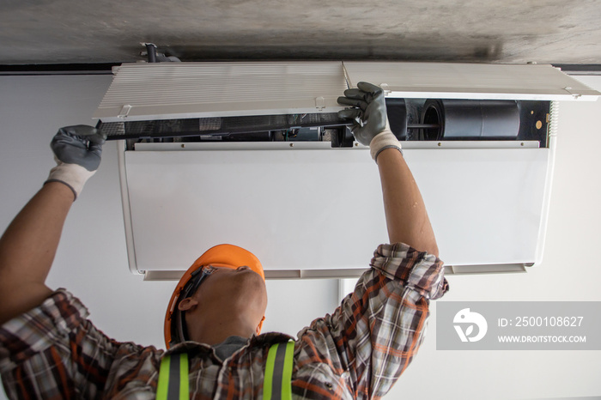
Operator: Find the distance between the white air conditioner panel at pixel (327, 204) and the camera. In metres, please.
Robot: 1.205 metres
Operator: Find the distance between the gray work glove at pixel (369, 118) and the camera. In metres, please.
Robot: 0.998 metres
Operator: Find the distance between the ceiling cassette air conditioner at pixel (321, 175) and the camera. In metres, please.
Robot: 1.185 metres
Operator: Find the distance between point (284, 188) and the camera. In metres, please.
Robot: 1.186 metres
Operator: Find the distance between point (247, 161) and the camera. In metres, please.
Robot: 1.161 metres
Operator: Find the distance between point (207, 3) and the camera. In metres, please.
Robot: 0.976 metres
